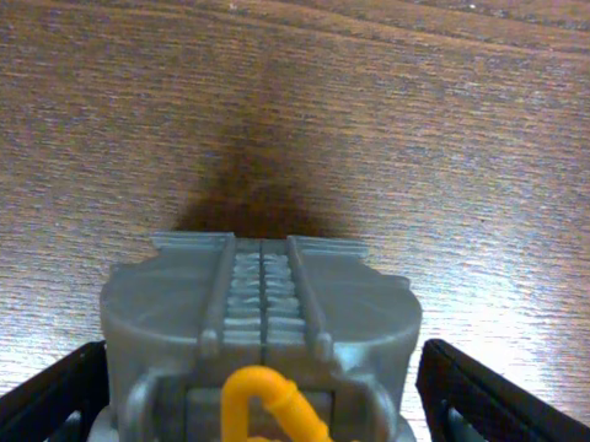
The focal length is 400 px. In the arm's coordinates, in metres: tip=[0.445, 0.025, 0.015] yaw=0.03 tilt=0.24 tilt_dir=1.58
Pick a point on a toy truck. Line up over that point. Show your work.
Toy truck: at (261, 295)
Going straight down, the gripper lands at: (265, 314)
Offset right in the picture: about 0.000 m
Offset up in the picture: about 0.025 m
Picture right, in the arm's axes = (cos(yaw), sin(yaw)) = (cos(0.03), sin(0.03)) = (1.000, 0.030)
Picture up, in the arm's axes = (-sin(yaw), cos(yaw)) = (-0.030, 1.000)
Move = offset right * picture right + offset up * picture up = 0.000 * (1.000, 0.030) + 0.025 * (-0.030, 1.000) = (-0.001, 0.025) m
New position = tip + move = (0.445, 0.025) + (-0.001, 0.025) = (0.444, 0.050) m
Length of the move = sqrt((-0.001)^2 + 0.025^2) = 0.025 m
Lined up before the move (within 0.02 m)? 0.025 >= 0.02, so no
